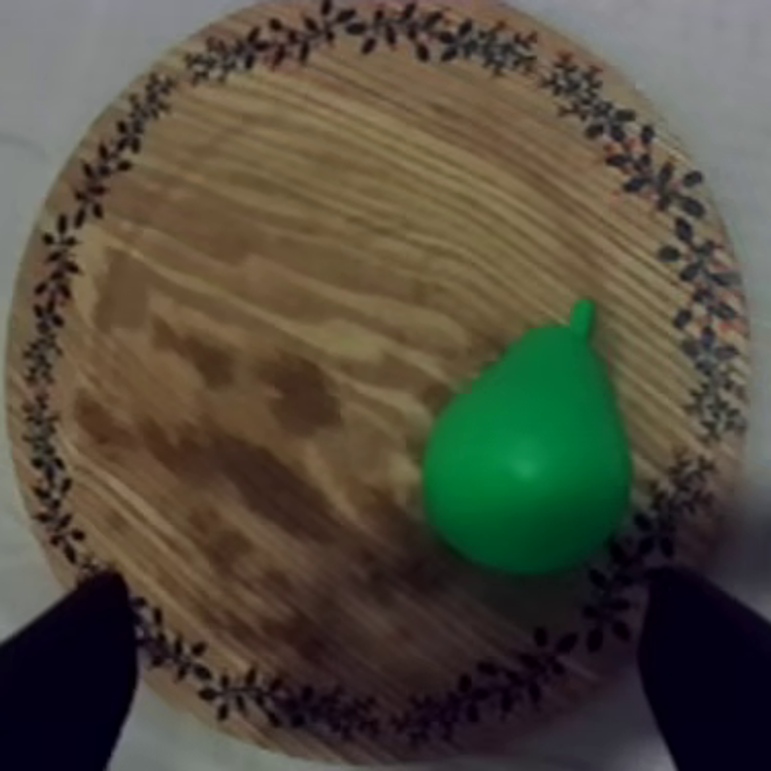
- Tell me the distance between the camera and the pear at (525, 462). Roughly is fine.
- 231 mm
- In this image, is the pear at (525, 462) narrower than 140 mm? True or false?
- true
